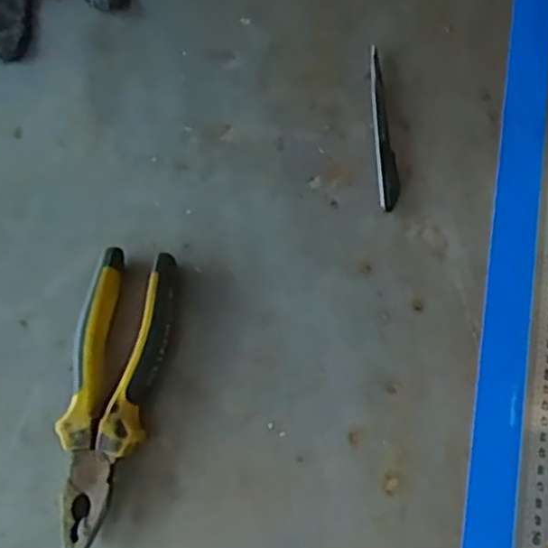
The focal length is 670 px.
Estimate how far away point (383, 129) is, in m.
0.491
